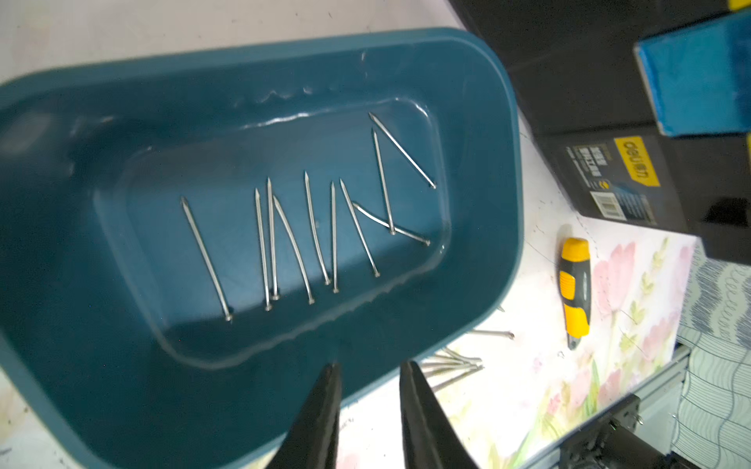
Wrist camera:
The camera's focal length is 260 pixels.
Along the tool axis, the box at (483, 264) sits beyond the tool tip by 10.2 cm.
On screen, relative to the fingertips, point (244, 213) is higher.
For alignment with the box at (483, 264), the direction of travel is right.
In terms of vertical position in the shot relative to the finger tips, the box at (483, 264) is further up.
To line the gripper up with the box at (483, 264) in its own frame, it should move 8.5 cm right and 2.3 cm down.
